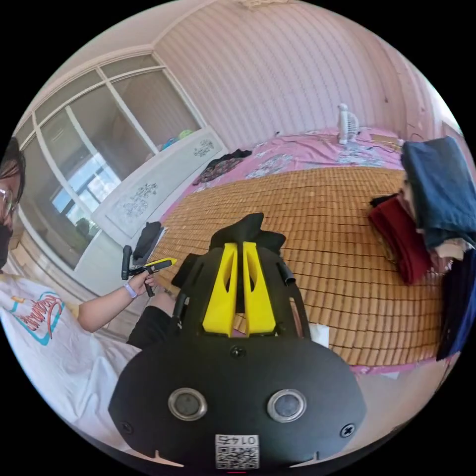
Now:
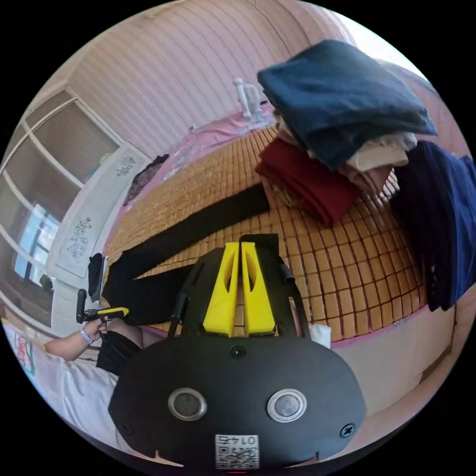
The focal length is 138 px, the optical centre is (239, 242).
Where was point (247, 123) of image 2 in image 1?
[344, 151]
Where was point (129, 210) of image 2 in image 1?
[200, 192]
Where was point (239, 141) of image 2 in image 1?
[340, 169]
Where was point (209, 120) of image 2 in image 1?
[297, 130]
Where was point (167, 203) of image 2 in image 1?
[257, 203]
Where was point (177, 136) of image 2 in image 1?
[260, 135]
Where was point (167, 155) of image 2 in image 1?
[250, 152]
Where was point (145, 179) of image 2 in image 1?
[224, 168]
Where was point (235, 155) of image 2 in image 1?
[337, 185]
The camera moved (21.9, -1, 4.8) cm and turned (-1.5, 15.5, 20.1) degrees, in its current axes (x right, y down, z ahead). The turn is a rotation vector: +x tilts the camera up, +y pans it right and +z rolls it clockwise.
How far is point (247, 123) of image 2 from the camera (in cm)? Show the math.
In image 1: (344, 151)
Lens distortion: too large to triangulate
Estimated depth ~ 79.7 cm
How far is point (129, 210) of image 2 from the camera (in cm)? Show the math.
In image 1: (200, 192)
Lens distortion: too large to triangulate
Estimated depth ~ 110.9 cm
